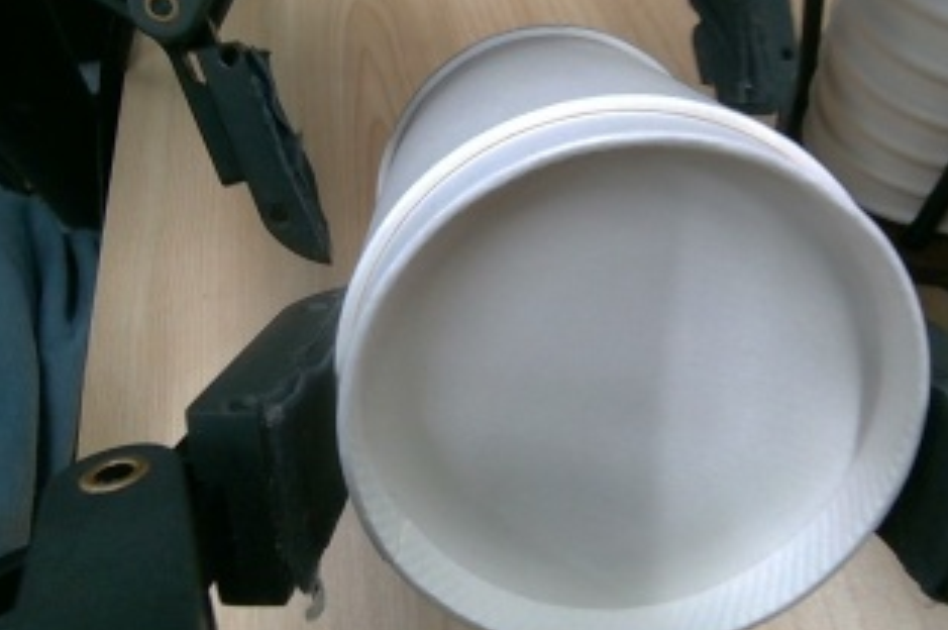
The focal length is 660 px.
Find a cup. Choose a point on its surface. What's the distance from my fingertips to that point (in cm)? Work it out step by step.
Where the fingertips would meet: at (586, 331), depth ≈ 11.2 cm
Cup: at (637, 386), depth ≈ 7.3 cm
Ahead = object depth − fingertip depth = 7.3 − 11.2 = -3.9 cm
Right of the fingertips ≈ 0.3 cm
Down from the fingertips ≈ 0.4 cm
Straight-line distance = √(ahead² + right² + down²) = √((-3.9)² + 0.3² + 0.4²) = 3.9 cm
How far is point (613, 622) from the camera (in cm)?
7.7
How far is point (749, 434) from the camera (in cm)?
7.5
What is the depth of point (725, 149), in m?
0.06
